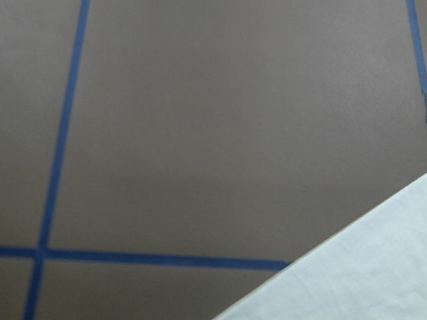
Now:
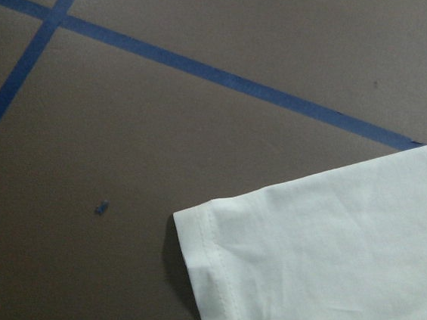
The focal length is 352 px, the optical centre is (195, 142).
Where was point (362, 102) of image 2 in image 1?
[251, 247]
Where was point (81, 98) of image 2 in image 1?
[76, 307]
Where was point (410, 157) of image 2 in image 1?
[286, 276]
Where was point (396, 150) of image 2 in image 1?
[277, 273]
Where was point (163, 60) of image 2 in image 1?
[120, 260]
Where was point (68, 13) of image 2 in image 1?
[48, 246]
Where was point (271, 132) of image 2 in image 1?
[200, 288]
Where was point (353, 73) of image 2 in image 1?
[241, 227]
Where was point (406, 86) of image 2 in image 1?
[275, 225]
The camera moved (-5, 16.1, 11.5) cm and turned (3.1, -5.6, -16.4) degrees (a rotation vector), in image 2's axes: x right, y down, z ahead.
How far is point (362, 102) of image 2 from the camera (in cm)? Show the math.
Match in image 1: (251, 247)
Lens distortion: small
Without the rotation = (251, 247) rotated by (-3.1, 5.6, 16.4) degrees = (252, 287)
Disparity in y = 287 − 102 = 185 px
Pixels from centre = 287 − 142 = 145 px
Depth = (focal length × move down − pixels from centre × move ahead) / disparity = (352 × 16.1 − 145 × 11.5) / 185 = (5667.2 − 1667.5) / 185 = 3999.7 / 185 = 21.6 cm
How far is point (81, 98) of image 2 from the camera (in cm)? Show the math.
Match in image 1: (76, 307)
Lens distortion: small
Without the rotation = (76, 307) rotated by (-3.1, 5.6, 16.4) degrees = (67, 289)
Disparity in y = 289 − 98 = 191 px
Pixels from centre = 289 − 142 = 147 px
Depth = (focal length × move down − pixels from centre × move ahead) / disparity = (352 × 16.1 − 147 × 11.5) / 191 = (5667.2 − 1690.5) / 191 = 3976.7 / 191 = 20.8 cm
